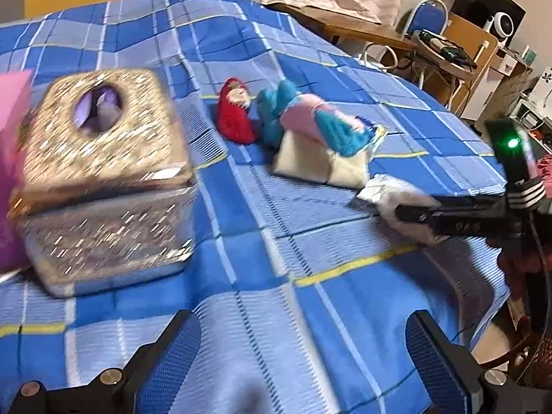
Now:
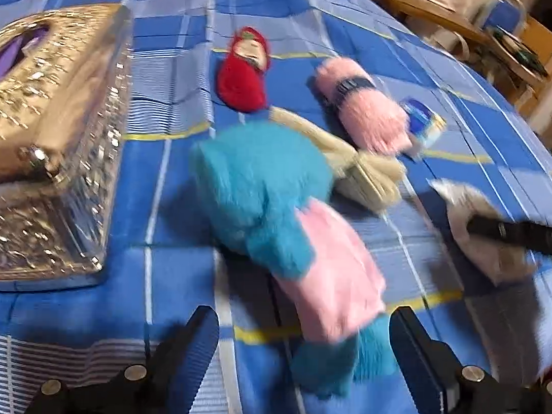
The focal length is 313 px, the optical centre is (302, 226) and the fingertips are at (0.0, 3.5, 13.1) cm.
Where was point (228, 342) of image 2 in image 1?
[287, 285]
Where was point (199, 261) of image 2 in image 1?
[253, 241]
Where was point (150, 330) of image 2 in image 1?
[237, 286]
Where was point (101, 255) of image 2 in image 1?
[192, 245]
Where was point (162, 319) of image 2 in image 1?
[241, 279]
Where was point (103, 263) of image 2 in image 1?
[192, 251]
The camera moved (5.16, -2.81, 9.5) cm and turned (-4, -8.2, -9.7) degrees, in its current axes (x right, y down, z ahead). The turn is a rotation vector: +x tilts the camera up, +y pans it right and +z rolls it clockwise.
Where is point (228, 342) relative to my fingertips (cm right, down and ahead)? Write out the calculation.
Match in image 1: (287, 285)
Lens distortion: small
Without the rotation = (287, 285) rotated by (4, 8.2, 9.7) degrees = (324, 263)
Disparity in x = 324 - 228 = 96 px
Pixels from centre = 324 - 302 = 22 px
Depth = (focal length × move right - pixels from centre × move ahead) / disparity = (313 × 5.16 - 22 × 9.5) / 96 = (1615.08 - 209) / 96 = 1406.08 / 96 = 14.6 cm
Right of the camera ≈ -3.7 cm
Down from the camera ≈ 5.9 cm
From the fingertips = (right, down, depth) - fingertips = (-3.7, 5.9, 14.6) - (0.0, 3.5, 13.1) = (-3.7, 2.4, 1.5) cm
Between the fingers? no
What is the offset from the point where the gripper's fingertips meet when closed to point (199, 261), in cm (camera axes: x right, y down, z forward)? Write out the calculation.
Match in image 1: (253, 241)
Lens distortion: small
Without the rotation = (253, 241) rotated by (4, 8.2, 9.7) degrees = (298, 215)
Disparity in x = 298 - 199 = 99 px
Pixels from centre = 298 - 302 = -4 px
Depth = (focal length × move right - pixels from centre × move ahead) / disparity = (313 × 5.16 - (-4) × 9.5) / 99 = (1615.08 - (-38)) / 99 = 1653.08 / 99 = 16.7 cm
Right of the camera ≈ -5.8 cm
Down from the camera ≈ 2.0 cm
From the fingertips = (right, down, depth) - fingertips = (-5.8, 2.0, 16.7) - (0.0, 3.5, 13.1) = (-5.8, -1.5, 3.6) cm
Between the fingers? no
